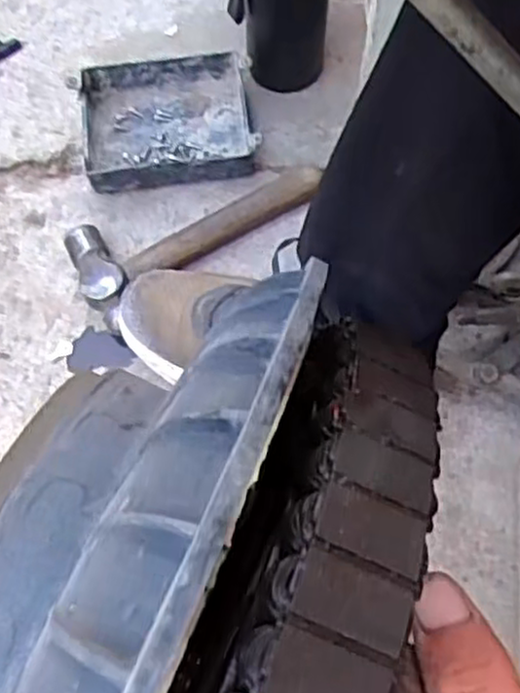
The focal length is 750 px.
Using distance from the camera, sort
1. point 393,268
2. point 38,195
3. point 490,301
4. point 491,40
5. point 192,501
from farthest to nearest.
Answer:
1. point 38,195
2. point 490,301
3. point 393,268
4. point 491,40
5. point 192,501

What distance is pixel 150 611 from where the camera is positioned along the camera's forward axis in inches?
4.83

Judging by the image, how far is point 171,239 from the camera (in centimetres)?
70.7

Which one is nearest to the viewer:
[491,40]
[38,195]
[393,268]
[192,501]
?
[192,501]

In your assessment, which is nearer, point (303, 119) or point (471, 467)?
point (471, 467)

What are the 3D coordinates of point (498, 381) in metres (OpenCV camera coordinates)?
(0.210, 0.030, 0.660)

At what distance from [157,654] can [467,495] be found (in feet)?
1.953

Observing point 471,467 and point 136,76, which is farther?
point 136,76

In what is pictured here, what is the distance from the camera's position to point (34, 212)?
2.411 ft

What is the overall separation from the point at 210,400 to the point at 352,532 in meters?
0.038

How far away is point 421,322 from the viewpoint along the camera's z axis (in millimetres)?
513

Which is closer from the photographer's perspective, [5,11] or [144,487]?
[144,487]

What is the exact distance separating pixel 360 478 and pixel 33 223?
651 millimetres

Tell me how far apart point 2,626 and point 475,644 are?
0.411ft

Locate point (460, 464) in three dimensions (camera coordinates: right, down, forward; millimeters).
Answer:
(179, 106, 675)

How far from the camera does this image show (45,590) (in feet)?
0.523

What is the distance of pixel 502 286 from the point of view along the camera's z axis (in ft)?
2.066

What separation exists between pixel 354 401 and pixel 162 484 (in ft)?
0.148

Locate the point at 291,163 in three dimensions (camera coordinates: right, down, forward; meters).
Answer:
(0.032, -0.184, 0.751)

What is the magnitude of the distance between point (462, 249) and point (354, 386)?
0.303m

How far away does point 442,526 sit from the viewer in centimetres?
65.4

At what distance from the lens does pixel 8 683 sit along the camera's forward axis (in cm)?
15.6

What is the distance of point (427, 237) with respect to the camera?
42.7 cm
